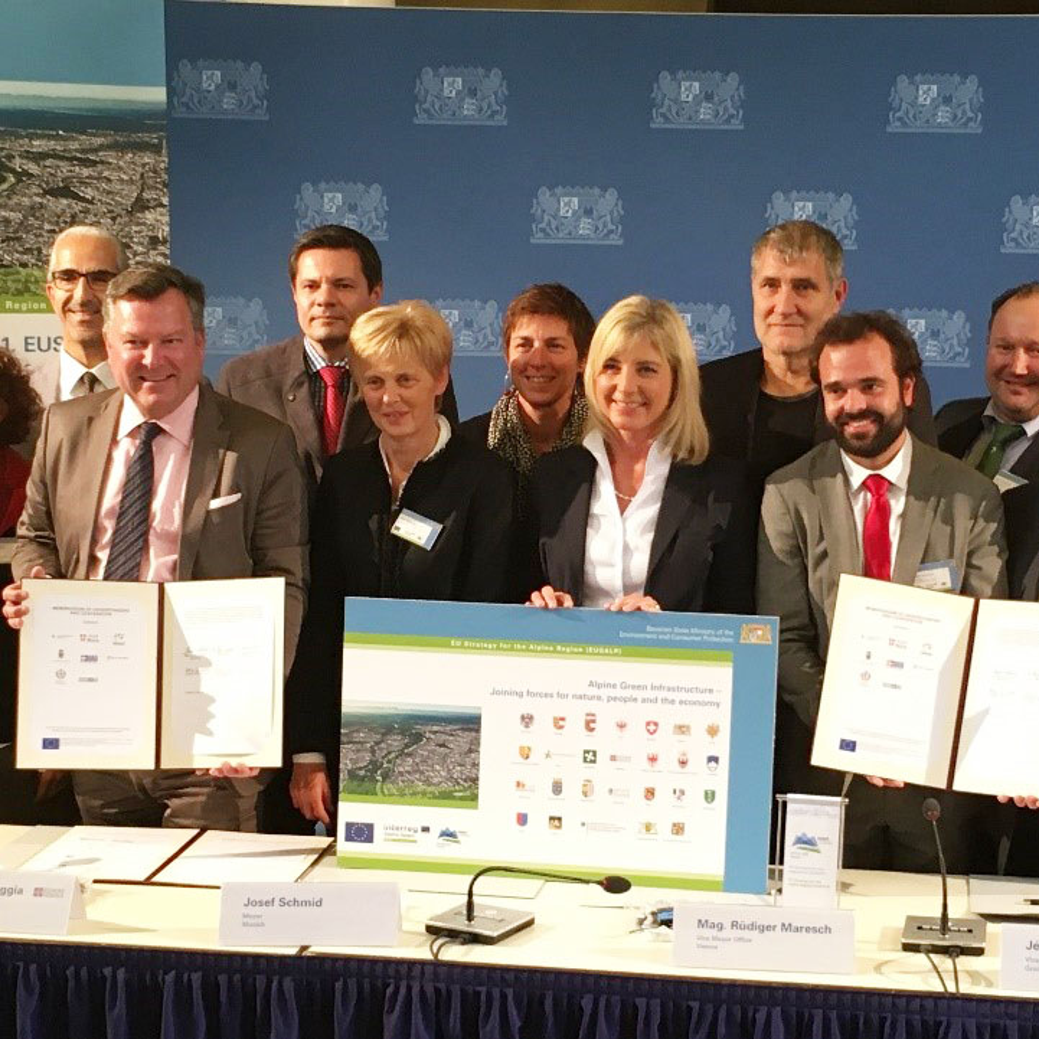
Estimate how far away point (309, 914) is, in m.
2.62
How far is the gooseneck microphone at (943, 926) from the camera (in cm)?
266.0
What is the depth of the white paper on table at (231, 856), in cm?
306.1
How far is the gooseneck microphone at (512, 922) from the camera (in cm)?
268.9
